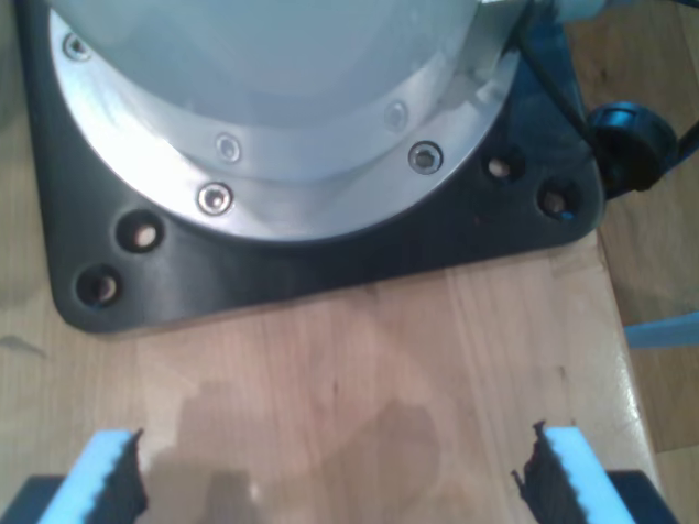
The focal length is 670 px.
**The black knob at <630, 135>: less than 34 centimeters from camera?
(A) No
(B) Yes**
B

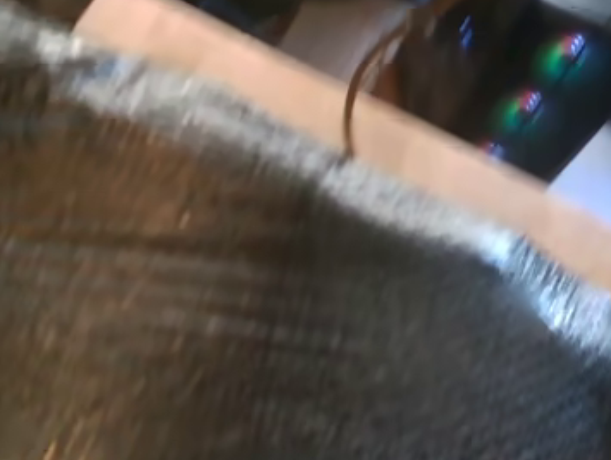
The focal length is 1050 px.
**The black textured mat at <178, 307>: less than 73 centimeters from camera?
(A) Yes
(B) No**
A

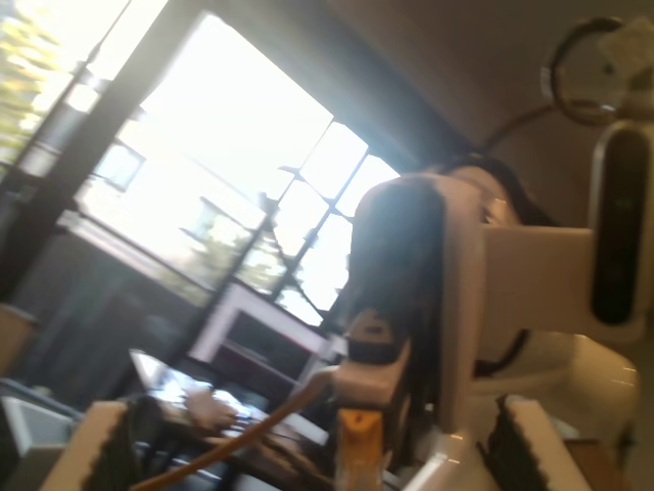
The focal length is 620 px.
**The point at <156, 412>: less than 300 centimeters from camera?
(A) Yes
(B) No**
A

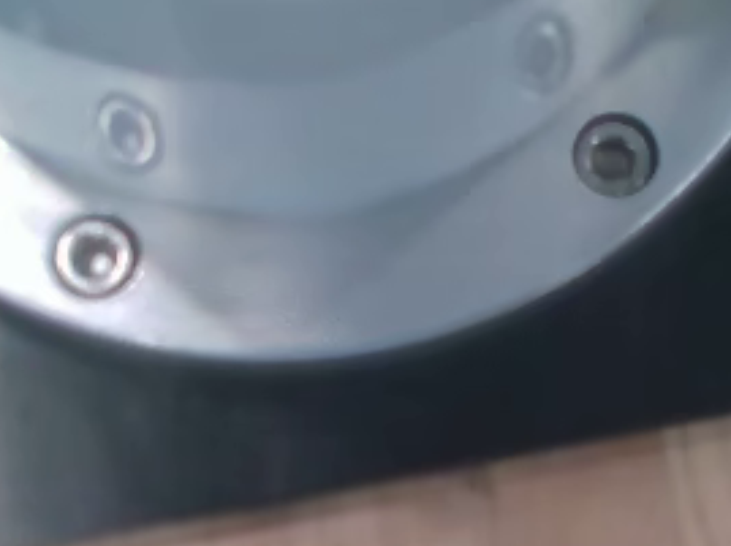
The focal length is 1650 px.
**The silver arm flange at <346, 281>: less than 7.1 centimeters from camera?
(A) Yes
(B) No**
B

